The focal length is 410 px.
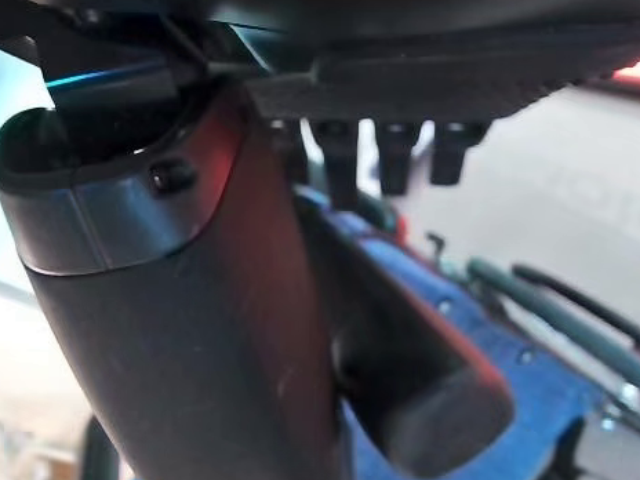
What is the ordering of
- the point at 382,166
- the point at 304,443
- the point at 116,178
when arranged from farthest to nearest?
the point at 382,166 > the point at 304,443 > the point at 116,178

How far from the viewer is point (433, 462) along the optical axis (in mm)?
96

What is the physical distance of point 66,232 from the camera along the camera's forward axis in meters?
0.057

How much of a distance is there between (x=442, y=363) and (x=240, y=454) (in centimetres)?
4.9

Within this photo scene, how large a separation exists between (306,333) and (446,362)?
39 mm

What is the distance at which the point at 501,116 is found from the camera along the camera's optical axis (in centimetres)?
8.3

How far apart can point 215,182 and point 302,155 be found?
7.5 centimetres

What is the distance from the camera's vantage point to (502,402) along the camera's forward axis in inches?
3.88

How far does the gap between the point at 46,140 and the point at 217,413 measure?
0.048 metres

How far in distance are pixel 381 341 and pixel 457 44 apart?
7.2 centimetres

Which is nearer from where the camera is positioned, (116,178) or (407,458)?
(116,178)

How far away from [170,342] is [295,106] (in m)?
0.046

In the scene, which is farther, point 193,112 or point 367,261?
point 367,261

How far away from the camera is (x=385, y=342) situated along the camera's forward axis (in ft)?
0.342

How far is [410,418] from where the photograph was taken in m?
0.091

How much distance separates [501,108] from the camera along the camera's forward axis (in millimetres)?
78

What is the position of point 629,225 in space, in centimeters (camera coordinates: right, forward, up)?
(63.8, 80.4, 3.0)

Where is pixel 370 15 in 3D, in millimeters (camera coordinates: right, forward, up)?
(7, 53, 29)

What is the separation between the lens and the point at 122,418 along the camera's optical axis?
0.068 metres

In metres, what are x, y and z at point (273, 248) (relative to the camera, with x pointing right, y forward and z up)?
(-0.008, 0.069, -0.002)

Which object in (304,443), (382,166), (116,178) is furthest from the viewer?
(382,166)

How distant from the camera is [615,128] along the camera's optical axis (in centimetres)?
94.7

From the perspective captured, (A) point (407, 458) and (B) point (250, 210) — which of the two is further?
(A) point (407, 458)
